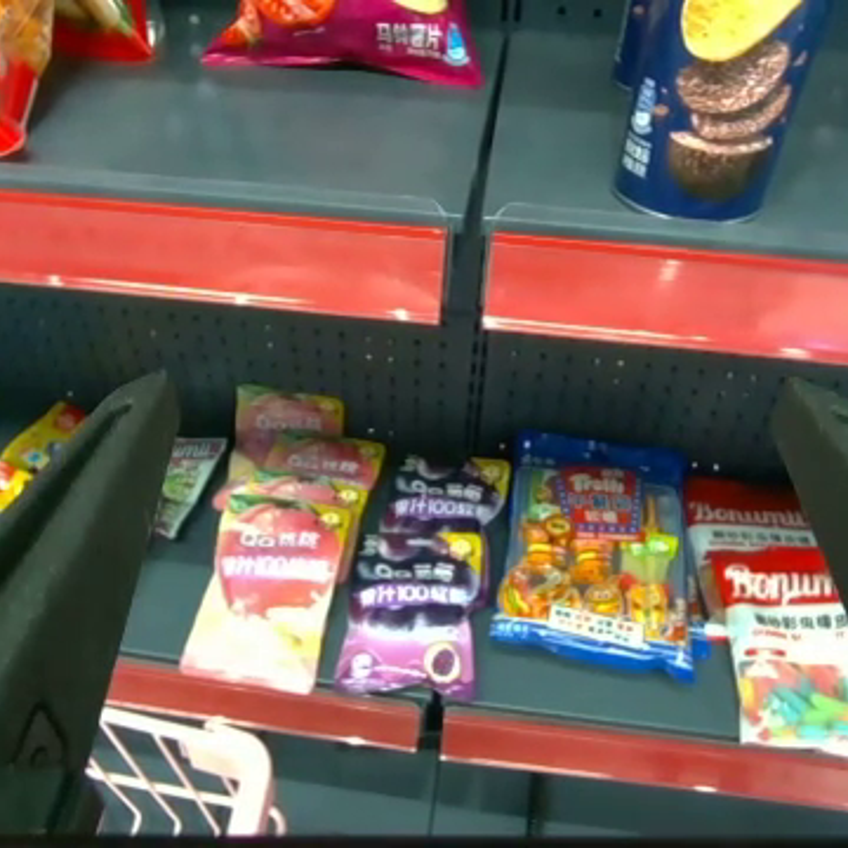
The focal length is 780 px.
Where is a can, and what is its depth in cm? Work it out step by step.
Location: (731, 48)
Opposite edges: (636, 82), (787, 118)
Apparent span = sqrt((787 - 636)^2 + (118 - 82)^2) = 155 px
Actual span ≈ 6.1 cm
Distance from the camera = focal length * actual span / apparent span = 780 * 6.1 / 155 = 30.7 cm
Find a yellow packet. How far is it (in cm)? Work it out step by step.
Location: (24, 446)
Opposite edges: (17, 465), (74, 408)
Apparent span = sqrt((74 - 17)^2 + (465 - 408)^2) = 81 px
Actual span ≈ 8.6 cm
Distance from the camera = focal length * actual span / apparent span = 780 * 8.6 / 81 = 82.8 cm
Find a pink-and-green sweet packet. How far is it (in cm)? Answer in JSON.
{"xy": [406, 36], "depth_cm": 43.9}
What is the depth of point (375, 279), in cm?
32.9
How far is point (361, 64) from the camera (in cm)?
45.7
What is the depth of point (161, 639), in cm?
62.7
